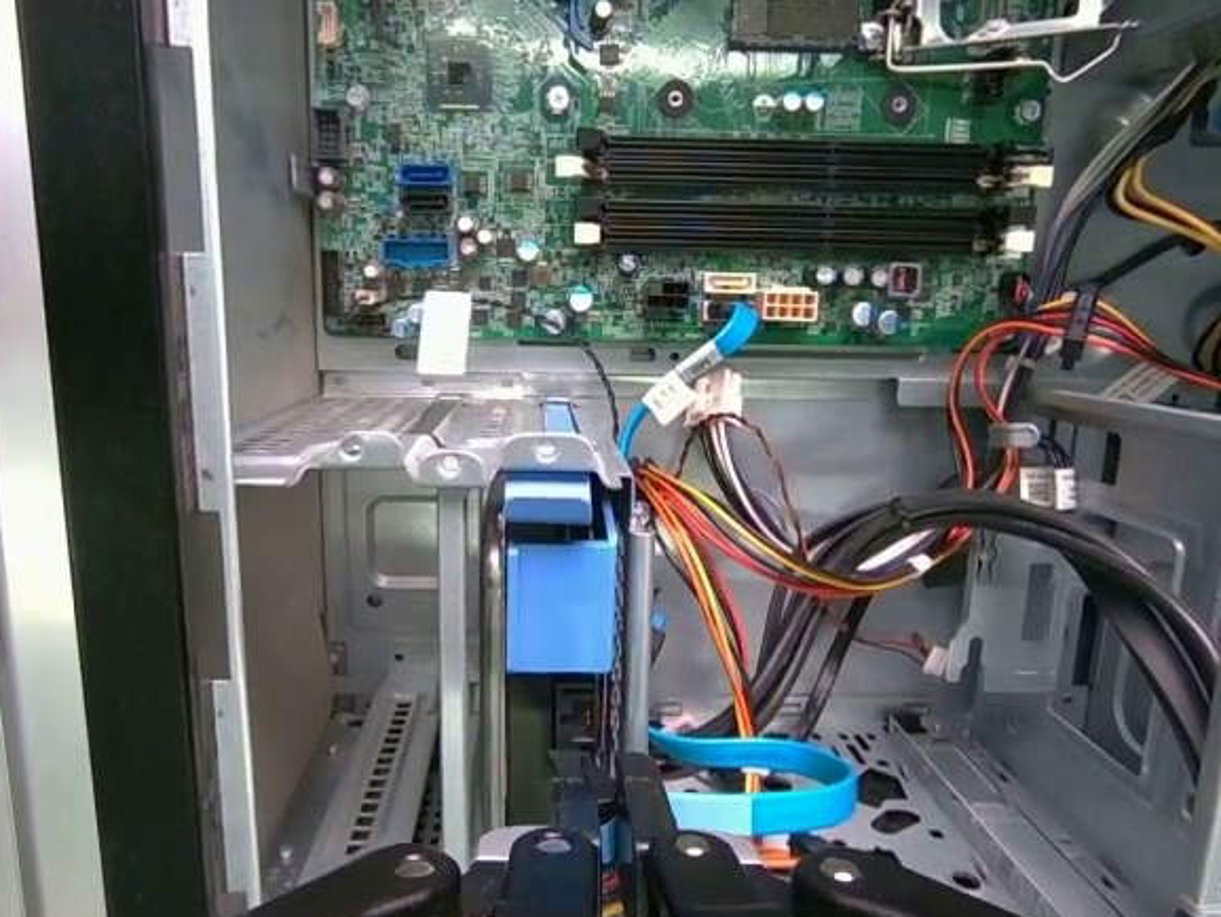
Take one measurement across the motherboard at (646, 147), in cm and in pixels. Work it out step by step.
Real size ≈ 23.9 cm
Opposite edges: (313, 147), (1040, 147)
Size in the image = 1040 − 313 = 727 px
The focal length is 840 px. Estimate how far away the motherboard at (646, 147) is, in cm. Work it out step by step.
Distance from the camera = focal length × real size ÷ size in the image = 840 × 23.9 ÷ 727 = 27.6 cm
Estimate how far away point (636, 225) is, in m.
0.280
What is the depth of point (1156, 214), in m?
0.250
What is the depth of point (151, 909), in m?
0.155
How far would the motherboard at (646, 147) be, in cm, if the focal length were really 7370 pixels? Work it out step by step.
Distance from the camera = focal length × real size ÷ size in the image = 7370 × 23.9 ÷ 727 = 242.3 cm
